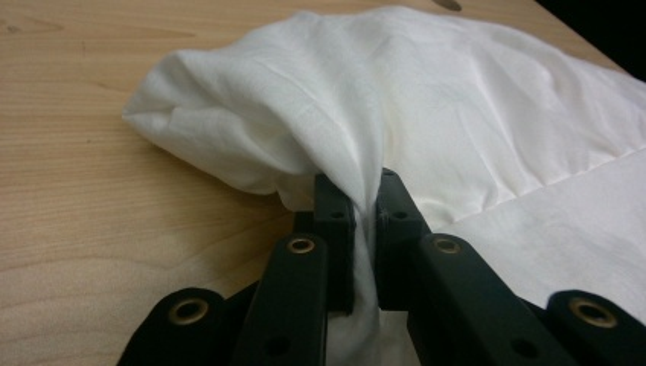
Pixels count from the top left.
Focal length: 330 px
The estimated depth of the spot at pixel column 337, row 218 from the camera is 79 millimetres.
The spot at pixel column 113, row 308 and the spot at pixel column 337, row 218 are 91 millimetres apart.
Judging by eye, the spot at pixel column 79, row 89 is 167 millimetres from the camera.
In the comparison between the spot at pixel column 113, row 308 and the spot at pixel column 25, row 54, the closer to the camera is the spot at pixel column 113, row 308.
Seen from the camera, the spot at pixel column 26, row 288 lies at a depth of 111 millimetres.
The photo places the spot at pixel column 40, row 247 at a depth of 119 millimetres.
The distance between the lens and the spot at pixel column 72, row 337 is 107 millimetres.
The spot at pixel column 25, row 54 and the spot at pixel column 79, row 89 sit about 36 millimetres from each other.
